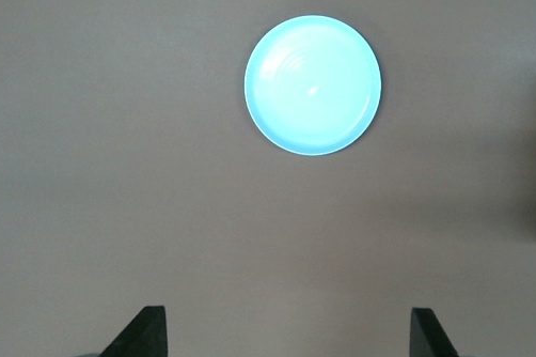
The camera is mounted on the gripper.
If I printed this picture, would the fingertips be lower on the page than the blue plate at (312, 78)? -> yes
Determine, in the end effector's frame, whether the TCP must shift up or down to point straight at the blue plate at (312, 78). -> up
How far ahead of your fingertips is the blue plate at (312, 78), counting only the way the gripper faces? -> 418 millimetres
